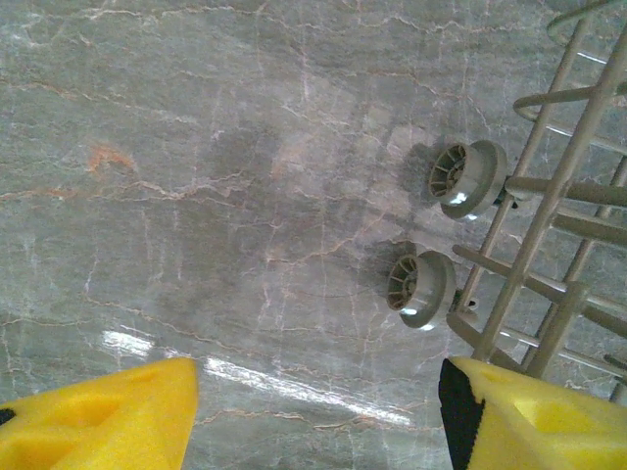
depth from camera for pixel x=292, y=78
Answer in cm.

16.4 cm

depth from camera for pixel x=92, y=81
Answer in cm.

15.2 cm

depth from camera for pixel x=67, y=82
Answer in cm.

15.1 cm

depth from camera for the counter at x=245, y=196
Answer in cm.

17.1 cm

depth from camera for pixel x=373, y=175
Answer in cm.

17.9 cm

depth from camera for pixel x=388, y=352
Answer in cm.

20.0 cm

